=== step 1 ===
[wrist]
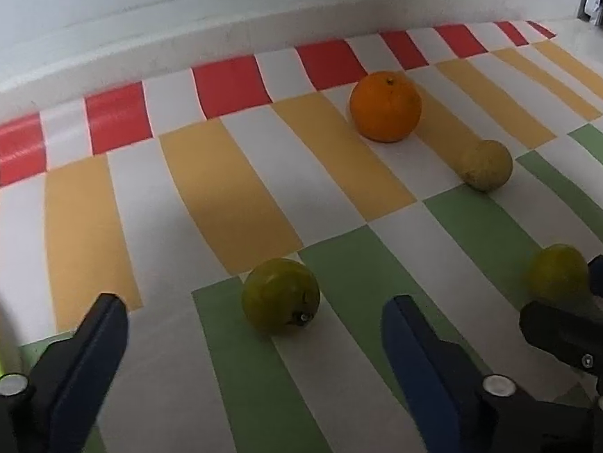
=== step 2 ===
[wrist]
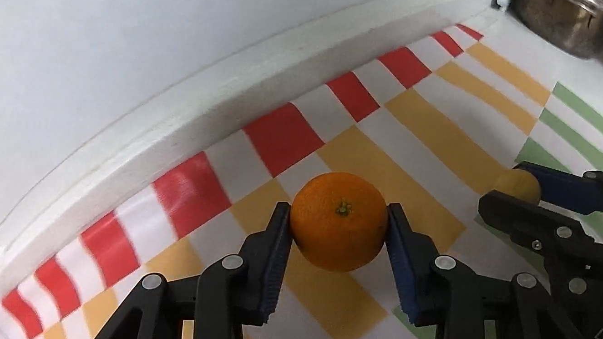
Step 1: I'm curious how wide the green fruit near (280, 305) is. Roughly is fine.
3 cm
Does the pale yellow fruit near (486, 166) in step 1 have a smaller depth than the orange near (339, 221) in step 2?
no
